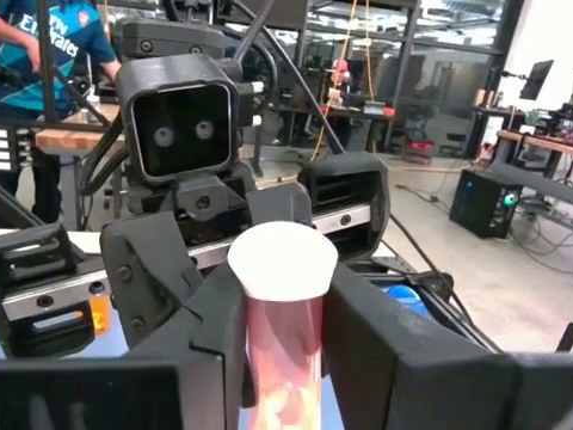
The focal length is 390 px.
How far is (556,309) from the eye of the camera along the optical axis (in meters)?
2.45

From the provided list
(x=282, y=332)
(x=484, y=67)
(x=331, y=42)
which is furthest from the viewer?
(x=484, y=67)

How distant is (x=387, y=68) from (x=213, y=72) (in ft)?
15.30

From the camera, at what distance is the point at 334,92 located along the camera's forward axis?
406.9cm

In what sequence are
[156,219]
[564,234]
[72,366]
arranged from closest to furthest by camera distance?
1. [72,366]
2. [156,219]
3. [564,234]

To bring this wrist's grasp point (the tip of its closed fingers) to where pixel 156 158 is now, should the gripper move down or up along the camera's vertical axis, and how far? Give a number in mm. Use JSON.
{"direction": "up", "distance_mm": 43}

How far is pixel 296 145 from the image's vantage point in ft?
15.20

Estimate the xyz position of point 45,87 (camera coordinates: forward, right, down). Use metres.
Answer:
(1.457, -0.960, -0.508)

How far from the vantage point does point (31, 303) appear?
0.479 feet

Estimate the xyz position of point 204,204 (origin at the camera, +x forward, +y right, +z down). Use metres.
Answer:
(0.173, -0.037, -0.005)

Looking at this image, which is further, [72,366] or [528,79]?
[528,79]

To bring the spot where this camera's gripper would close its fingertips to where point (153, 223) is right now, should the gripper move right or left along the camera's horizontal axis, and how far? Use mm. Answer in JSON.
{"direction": "left", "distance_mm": 52}

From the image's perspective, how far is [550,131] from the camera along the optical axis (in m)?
3.33

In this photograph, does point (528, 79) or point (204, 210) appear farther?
point (528, 79)

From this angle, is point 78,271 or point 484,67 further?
point 484,67

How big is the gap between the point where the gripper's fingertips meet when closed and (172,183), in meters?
0.09

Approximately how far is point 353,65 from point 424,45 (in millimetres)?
848

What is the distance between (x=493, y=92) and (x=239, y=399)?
479.9 cm

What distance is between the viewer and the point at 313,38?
4.16m

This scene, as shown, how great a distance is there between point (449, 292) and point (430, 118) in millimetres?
4530

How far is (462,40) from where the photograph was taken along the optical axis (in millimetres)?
4476

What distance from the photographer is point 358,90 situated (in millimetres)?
4425

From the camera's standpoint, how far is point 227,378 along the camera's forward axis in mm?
64

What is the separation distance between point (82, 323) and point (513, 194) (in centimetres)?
362.2

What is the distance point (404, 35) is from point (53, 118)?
12.786 feet

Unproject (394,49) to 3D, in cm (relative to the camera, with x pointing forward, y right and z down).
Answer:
(433.2, 117.1, -181.2)

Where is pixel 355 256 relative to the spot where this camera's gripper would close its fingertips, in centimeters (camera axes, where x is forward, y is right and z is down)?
(10.4, 3.5, 0.5)
